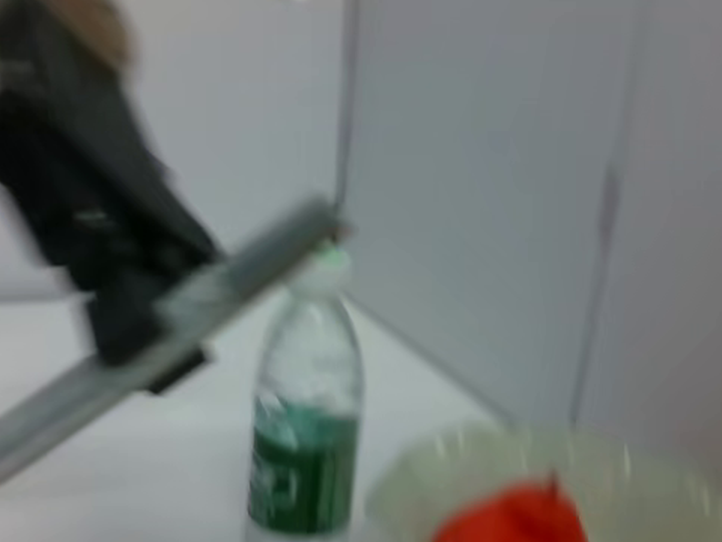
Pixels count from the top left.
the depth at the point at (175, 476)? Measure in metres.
0.589
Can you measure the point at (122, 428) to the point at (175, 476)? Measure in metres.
0.077
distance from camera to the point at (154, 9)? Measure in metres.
0.847
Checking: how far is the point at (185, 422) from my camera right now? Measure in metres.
0.663
